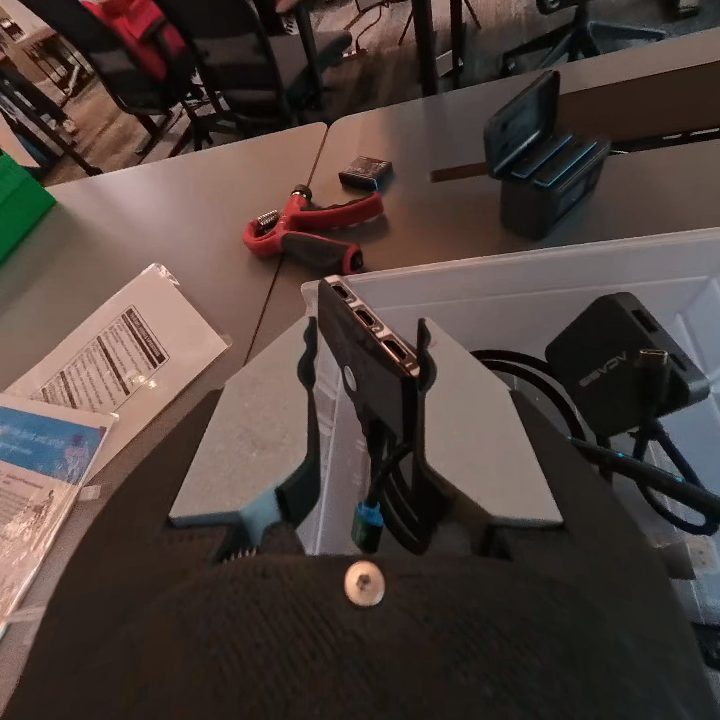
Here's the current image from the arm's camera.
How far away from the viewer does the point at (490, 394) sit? 90 mm
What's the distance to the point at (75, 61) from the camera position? 3974 mm
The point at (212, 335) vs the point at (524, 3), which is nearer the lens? the point at (212, 335)
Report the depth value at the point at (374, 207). 342 mm
